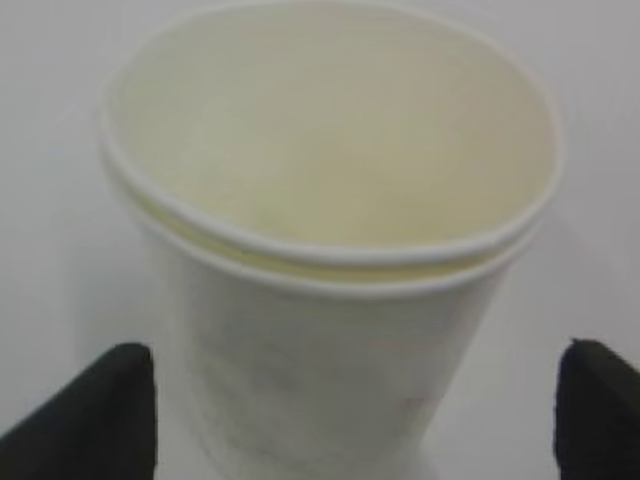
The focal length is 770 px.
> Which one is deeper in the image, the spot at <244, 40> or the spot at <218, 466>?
spot at <218, 466>
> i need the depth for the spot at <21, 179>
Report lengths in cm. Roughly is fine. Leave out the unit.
24
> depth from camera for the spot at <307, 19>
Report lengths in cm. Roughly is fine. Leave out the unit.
15
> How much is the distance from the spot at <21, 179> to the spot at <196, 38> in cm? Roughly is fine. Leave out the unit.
12
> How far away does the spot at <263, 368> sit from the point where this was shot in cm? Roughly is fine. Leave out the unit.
13
